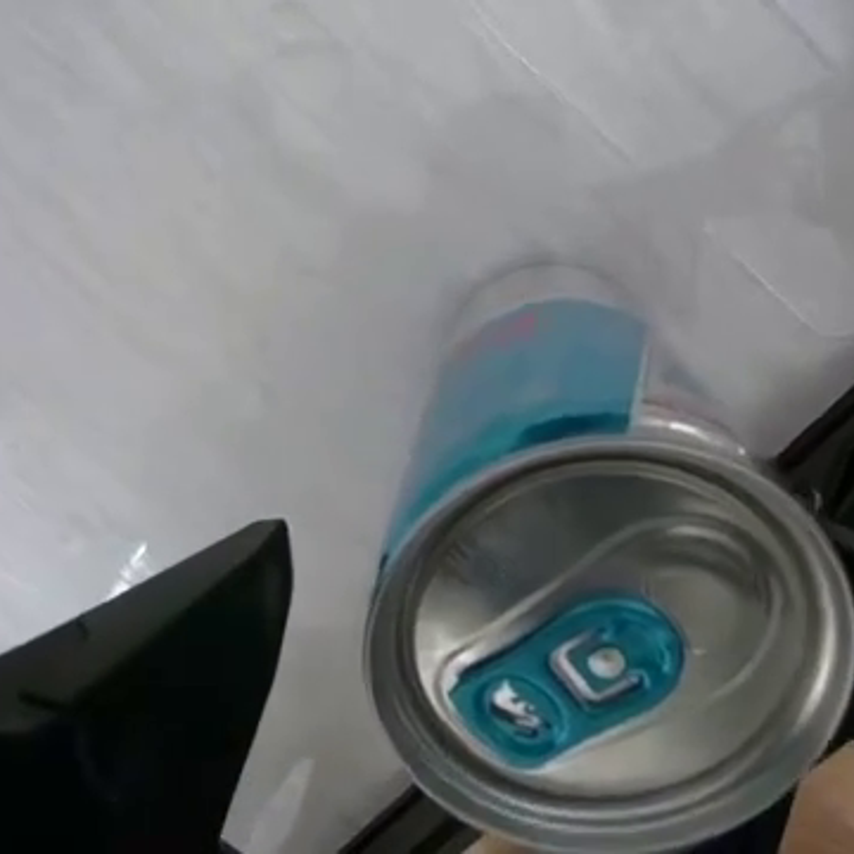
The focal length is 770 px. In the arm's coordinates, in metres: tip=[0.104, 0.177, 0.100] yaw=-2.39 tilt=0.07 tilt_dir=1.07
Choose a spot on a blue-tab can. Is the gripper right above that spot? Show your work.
Blue-tab can: pixel (610, 632)
Going straight down, the gripper lands at: (553, 559)
Gap right in the picture ≈ 0.006 m
Gap up in the picture ≈ 0.004 m
Picture right, in the arm's axes = (cos(yaw), sin(yaw)) = (cos(-2.39), sin(-2.39)) = (-0.731, -0.683)
Picture up, in the arm's axes = (-sin(yaw), cos(yaw)) = (0.683, -0.731)
Move = gap right × picture right + gap up × picture up = 0.006 × (-0.731, -0.683) + 0.004 × (0.683, -0.731) = (-0.002, -0.007) m
Target = tip + move = (0.104, 0.177) + (-0.002, -0.007) = (0.102, 0.170) m
Length of the move = √((-0.002)² + (-0.007)²) = 0.007 m
Lined up (within 0.02 m)? 0.007 < 0.02, so yes
